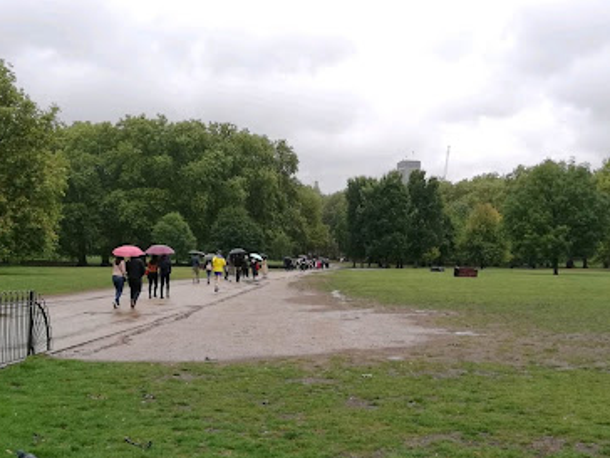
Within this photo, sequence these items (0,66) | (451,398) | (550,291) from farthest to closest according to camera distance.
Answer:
(0,66), (550,291), (451,398)

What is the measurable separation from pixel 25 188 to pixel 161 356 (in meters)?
38.1

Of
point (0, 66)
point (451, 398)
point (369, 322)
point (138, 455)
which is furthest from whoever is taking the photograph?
point (0, 66)

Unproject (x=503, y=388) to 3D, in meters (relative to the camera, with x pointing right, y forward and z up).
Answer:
(2.91, 10.13, -2.34)

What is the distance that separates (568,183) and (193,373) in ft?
230

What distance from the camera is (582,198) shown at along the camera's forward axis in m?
73.3

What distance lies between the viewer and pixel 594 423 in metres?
8.04

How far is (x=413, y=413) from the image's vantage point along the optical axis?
8.43 metres

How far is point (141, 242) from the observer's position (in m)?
80.0

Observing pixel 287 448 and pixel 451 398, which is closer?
pixel 287 448

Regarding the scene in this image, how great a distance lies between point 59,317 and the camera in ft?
65.5

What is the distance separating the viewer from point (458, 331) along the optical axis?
59.3ft

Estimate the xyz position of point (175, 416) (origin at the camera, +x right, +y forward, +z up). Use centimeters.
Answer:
(-150, 805, -218)

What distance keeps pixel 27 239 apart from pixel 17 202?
8.48 ft

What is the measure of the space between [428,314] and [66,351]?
12997 millimetres

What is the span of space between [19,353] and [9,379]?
8.75 feet

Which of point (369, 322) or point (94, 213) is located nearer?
point (369, 322)

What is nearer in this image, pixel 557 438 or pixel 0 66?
pixel 557 438

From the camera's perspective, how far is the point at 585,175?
76198mm

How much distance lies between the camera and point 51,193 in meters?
47.8

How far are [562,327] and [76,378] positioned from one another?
13.6 meters

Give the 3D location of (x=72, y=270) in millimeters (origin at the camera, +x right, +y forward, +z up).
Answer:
(-20495, 61740, -3737)

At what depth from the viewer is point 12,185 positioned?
4663 cm
